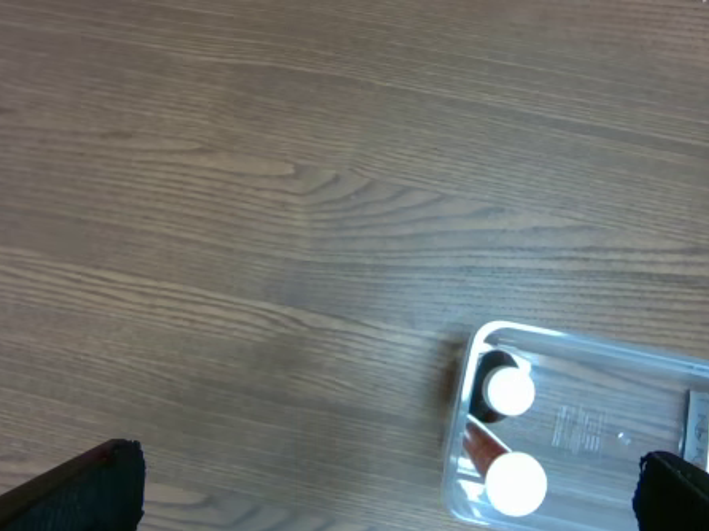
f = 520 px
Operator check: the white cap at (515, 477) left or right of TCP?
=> Right, judging by the image.
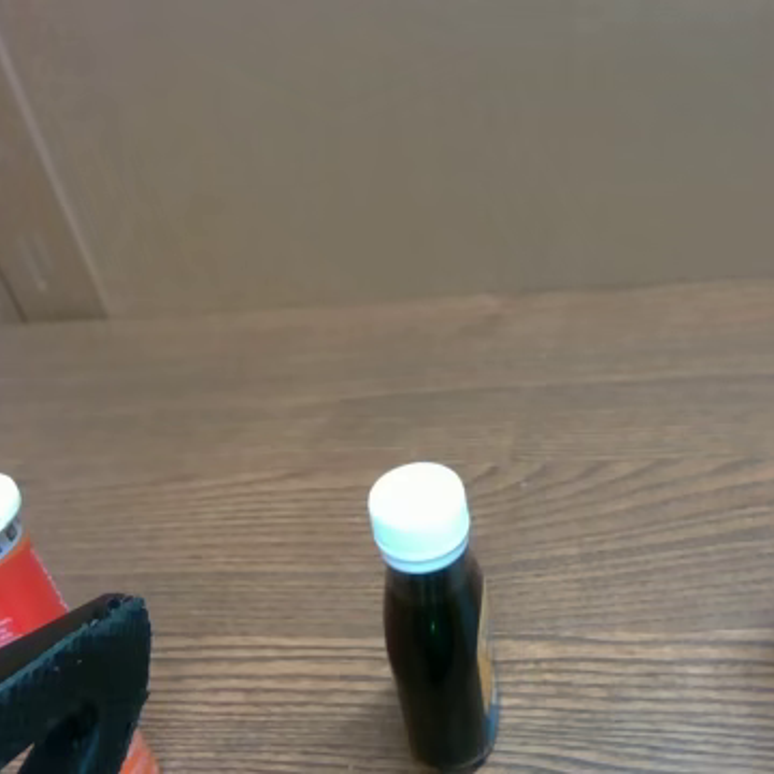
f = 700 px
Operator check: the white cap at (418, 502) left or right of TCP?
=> Left, judging by the image.
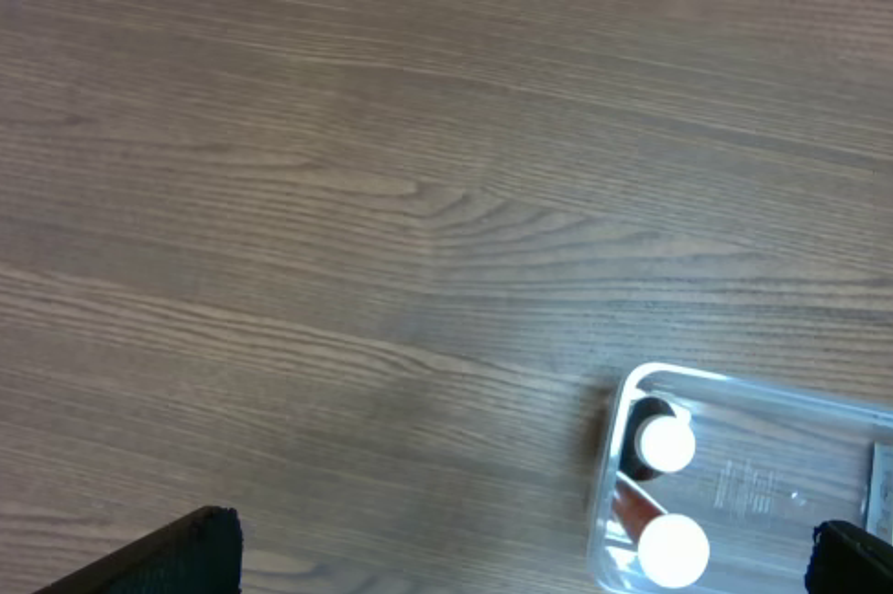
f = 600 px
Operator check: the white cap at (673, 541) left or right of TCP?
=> Right, judging by the image.
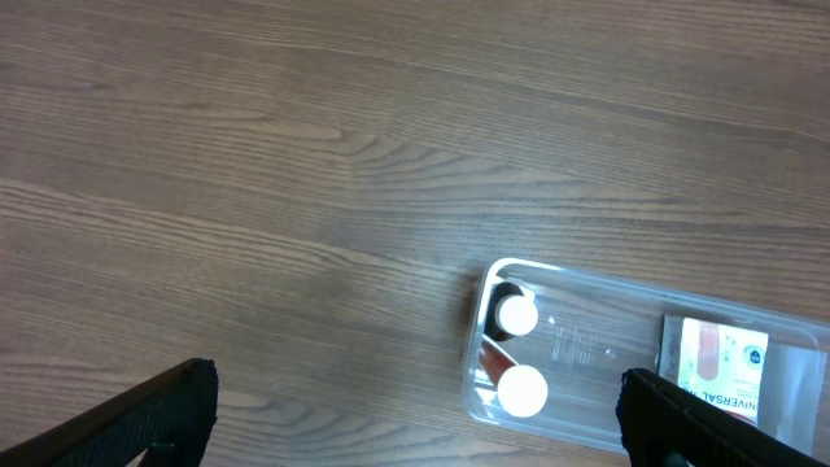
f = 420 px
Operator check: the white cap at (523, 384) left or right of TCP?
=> Right, judging by the image.
